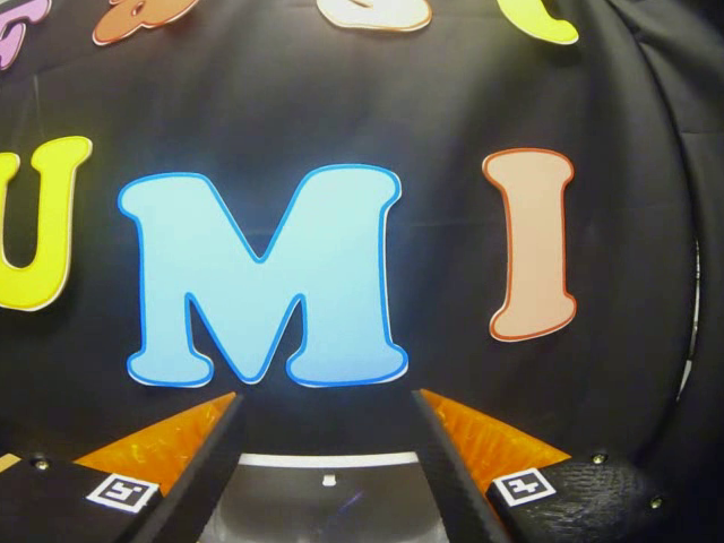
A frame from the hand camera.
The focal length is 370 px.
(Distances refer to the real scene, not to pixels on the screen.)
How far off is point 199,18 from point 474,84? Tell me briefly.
Close to 41.9cm.
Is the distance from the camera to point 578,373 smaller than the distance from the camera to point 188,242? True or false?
False.
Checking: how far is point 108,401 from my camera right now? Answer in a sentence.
The depth is 38.0cm.
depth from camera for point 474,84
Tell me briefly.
Approximately 41.4cm.
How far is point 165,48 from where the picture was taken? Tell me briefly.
36.5cm or so.
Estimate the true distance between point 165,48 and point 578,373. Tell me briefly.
Just about 82.7cm.
